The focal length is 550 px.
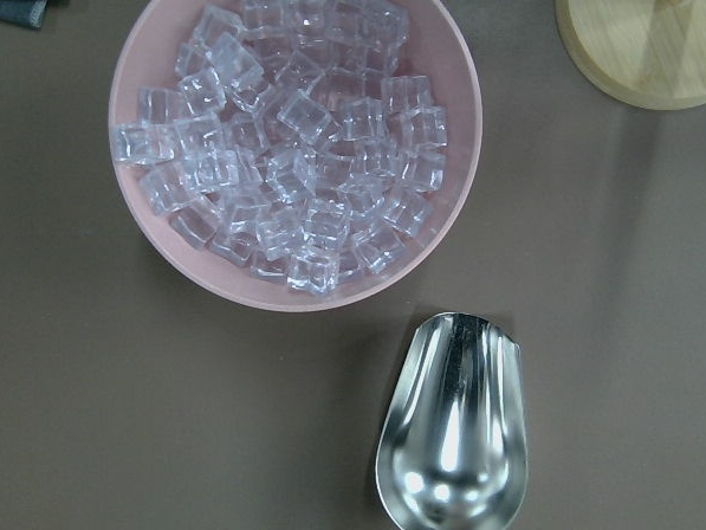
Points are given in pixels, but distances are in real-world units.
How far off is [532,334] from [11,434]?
15.25 inches

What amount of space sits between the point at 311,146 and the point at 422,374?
16.5cm

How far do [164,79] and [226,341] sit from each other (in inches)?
7.08

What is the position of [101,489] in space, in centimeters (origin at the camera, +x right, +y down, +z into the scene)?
(-18.5, 16.5, 40.6)

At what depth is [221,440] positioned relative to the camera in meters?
0.399

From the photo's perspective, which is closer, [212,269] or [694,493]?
[212,269]

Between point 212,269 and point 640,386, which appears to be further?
point 640,386

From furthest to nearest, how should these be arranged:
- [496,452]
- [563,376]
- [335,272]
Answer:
[563,376]
[496,452]
[335,272]

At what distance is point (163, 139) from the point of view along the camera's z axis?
1.009 ft

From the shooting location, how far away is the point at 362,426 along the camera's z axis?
392 mm

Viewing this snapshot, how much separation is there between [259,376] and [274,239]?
12.1 cm

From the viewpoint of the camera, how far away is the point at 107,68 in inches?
15.42

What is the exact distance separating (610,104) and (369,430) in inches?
11.09

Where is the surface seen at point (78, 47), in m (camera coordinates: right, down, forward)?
(-0.195, -0.155, 0.392)

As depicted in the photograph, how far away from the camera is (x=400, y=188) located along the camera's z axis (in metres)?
0.328

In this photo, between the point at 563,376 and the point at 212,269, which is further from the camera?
the point at 563,376

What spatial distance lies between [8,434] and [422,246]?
1.122 feet

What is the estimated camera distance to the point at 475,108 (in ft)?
0.925

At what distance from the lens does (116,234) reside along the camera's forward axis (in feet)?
1.303

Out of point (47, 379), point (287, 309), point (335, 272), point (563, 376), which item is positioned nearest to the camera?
point (287, 309)

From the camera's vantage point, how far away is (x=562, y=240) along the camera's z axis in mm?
376

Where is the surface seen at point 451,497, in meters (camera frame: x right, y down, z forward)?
(0.065, 0.154, 0.362)

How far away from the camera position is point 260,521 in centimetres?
39.9
